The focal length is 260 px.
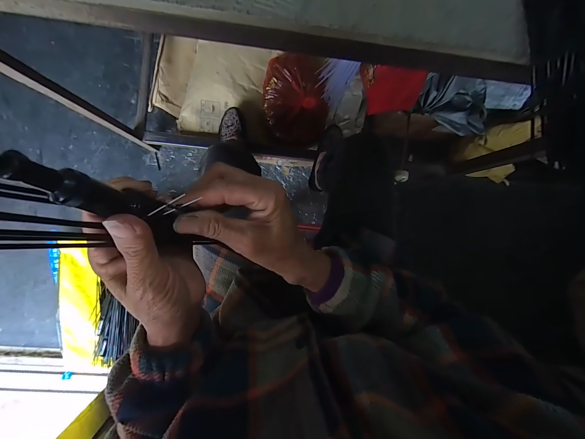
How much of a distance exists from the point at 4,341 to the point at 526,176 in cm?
200.9

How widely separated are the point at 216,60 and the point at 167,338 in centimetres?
94.5

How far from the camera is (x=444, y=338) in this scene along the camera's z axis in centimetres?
23.8

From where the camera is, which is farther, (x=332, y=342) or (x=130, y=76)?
(x=130, y=76)

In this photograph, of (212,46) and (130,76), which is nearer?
(212,46)

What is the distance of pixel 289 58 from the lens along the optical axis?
2.872 ft

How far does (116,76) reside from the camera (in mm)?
1021

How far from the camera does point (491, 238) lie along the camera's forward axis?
3.866 ft

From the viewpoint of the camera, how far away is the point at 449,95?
827 mm

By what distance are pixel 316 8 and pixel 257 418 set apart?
1.209 feet

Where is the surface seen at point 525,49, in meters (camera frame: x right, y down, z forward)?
(0.249, -0.182, 0.278)

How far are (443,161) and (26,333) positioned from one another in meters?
1.782

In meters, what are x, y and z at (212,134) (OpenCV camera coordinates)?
(-0.291, -0.308, 0.939)

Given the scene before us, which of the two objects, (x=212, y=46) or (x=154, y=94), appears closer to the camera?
(x=212, y=46)

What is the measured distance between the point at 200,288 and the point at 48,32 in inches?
55.94

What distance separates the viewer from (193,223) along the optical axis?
179 millimetres

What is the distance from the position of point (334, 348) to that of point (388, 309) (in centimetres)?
6.5

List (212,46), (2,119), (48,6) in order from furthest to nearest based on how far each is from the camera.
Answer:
(2,119)
(212,46)
(48,6)

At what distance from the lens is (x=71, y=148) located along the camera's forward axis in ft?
3.264

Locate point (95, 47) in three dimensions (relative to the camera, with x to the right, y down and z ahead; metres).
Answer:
(-0.781, -0.681, 1.028)

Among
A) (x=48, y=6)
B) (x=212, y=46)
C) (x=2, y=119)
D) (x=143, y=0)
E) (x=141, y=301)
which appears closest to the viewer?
(x=141, y=301)

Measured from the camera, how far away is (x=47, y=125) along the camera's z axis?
981mm

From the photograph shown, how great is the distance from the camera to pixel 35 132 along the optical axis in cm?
99.5
